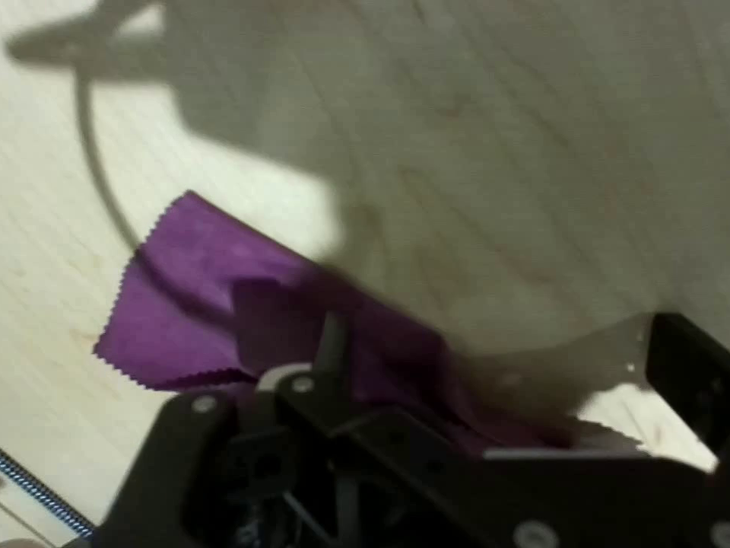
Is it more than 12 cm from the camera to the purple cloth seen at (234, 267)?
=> Yes
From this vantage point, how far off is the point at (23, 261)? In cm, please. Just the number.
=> 22
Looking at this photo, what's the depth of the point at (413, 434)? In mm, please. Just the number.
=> 92
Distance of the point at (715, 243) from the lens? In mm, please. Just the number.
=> 136
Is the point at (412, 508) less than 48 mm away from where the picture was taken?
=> No
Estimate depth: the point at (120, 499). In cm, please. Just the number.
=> 9
